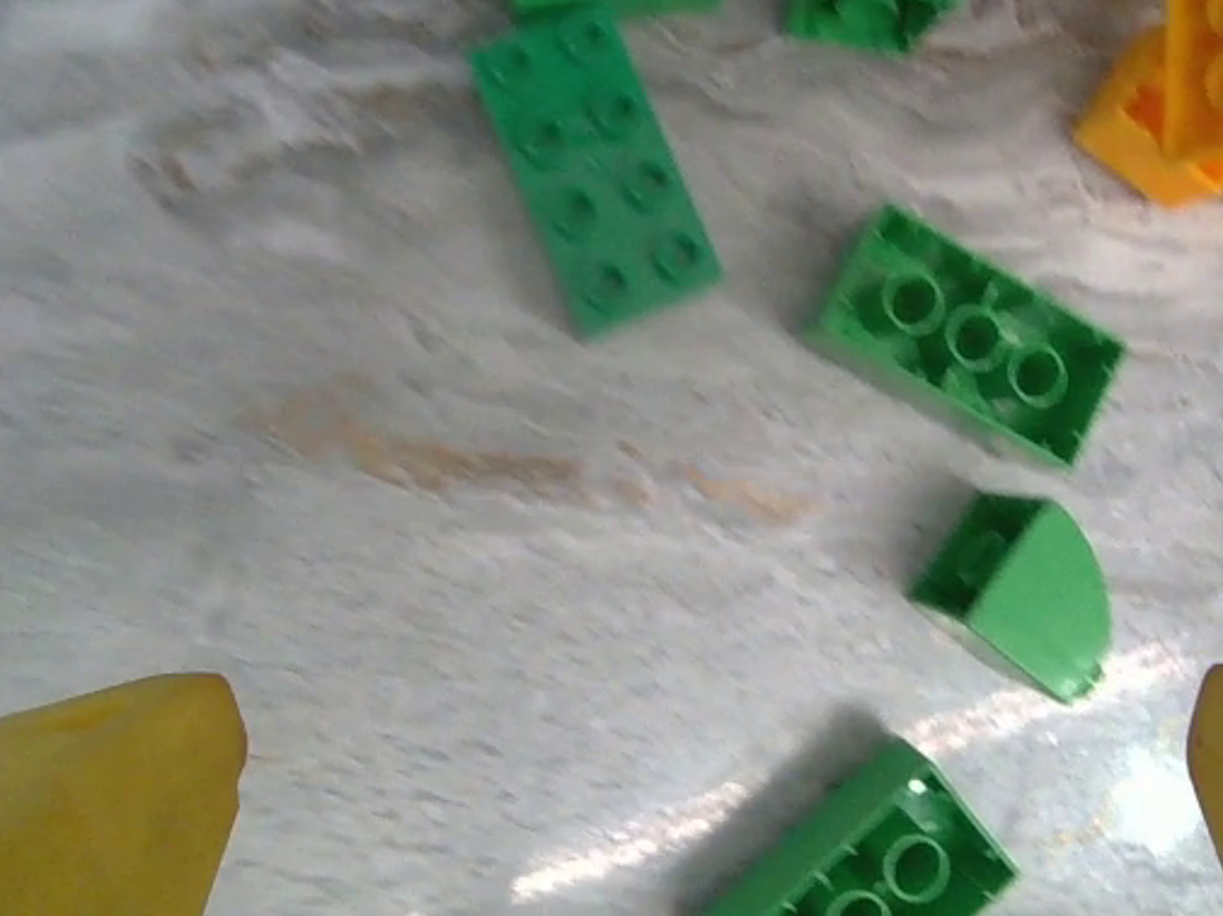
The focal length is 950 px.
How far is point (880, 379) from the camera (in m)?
0.210
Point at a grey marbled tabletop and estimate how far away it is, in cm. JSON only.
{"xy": [277, 464], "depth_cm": 19.8}
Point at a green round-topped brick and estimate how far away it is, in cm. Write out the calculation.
Position in the image: (1023, 594)
Edges: (954, 529), (1110, 640)
Size in pixels = √((1110 − 954)² + (640 − 529)²) = 191 px
Actual size ≈ 4.0 cm
Depth = focal length × actual size / size in pixels = 950 × 4.0 / 191 = 19.9 cm
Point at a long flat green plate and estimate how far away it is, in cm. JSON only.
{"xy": [594, 173], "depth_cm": 19.5}
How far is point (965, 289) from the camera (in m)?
0.211
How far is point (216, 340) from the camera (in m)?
0.198
